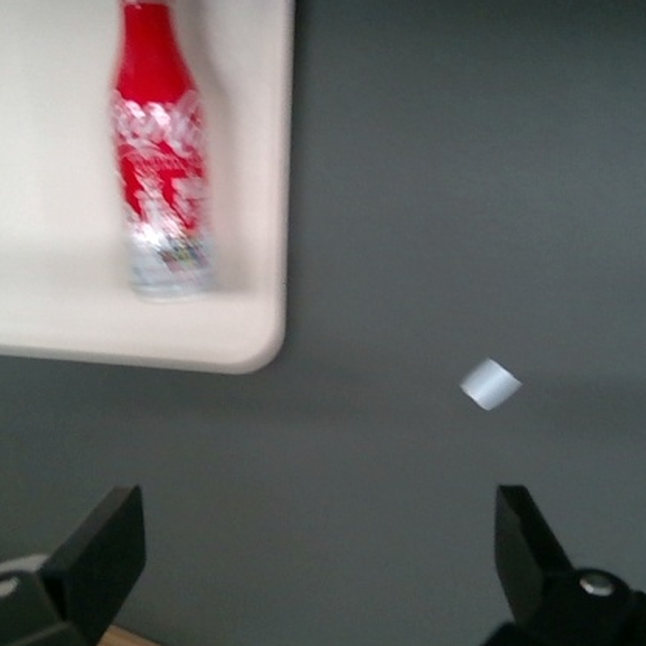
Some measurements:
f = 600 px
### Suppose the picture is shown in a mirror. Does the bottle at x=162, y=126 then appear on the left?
no

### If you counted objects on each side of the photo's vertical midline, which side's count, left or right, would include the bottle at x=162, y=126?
left

